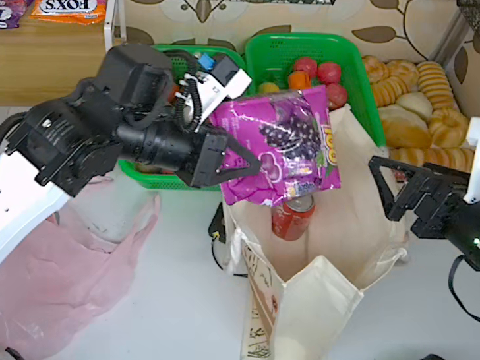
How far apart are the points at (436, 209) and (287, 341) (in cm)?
41.3
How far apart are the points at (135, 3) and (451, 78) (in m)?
0.784
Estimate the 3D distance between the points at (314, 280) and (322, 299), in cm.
2.5
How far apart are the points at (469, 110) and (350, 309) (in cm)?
76.0
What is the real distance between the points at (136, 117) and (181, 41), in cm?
71.5
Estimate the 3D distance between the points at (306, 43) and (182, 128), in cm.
74.0
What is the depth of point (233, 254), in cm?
66.6
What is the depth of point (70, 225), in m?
0.941
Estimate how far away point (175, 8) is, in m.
1.127
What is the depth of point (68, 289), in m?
0.848
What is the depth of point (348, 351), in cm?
81.1
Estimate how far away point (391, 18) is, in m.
1.132
